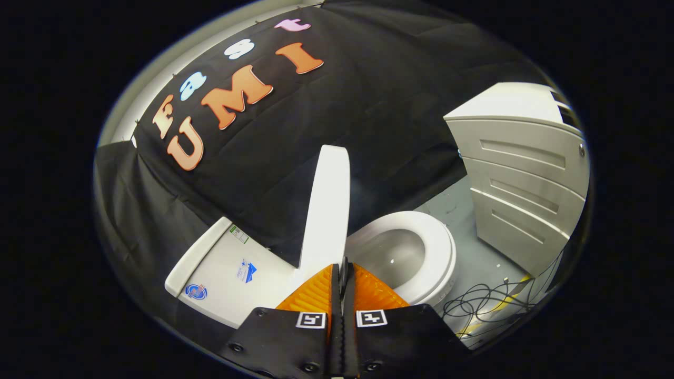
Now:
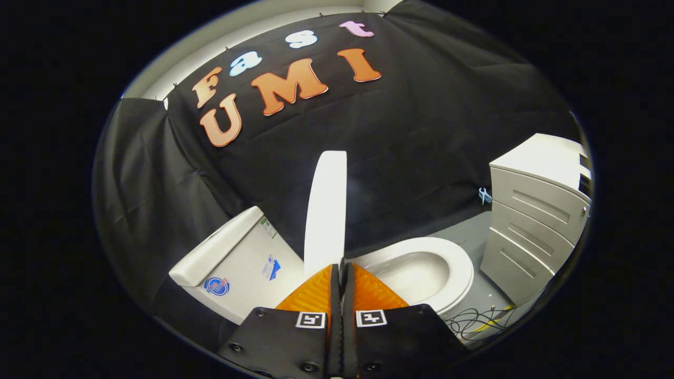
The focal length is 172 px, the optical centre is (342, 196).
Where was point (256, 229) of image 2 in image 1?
[225, 237]
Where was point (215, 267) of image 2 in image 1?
[191, 275]
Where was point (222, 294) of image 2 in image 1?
[202, 298]
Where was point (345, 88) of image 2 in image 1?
[289, 83]
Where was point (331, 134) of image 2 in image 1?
[287, 130]
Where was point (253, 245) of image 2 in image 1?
[224, 252]
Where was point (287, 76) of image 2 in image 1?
[232, 87]
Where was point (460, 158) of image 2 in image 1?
[428, 124]
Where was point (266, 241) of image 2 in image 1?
[237, 246]
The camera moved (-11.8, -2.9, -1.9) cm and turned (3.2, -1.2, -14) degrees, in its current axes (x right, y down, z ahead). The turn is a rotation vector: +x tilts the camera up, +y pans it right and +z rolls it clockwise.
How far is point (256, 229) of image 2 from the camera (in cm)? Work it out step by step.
In image 1: (225, 237)
Lens distortion: too large to triangulate
Estimated depth ≈ 42.8 cm
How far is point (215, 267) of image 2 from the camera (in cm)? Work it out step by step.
In image 1: (191, 275)
Lens distortion: too large to triangulate
Estimated depth ≈ 23.9 cm
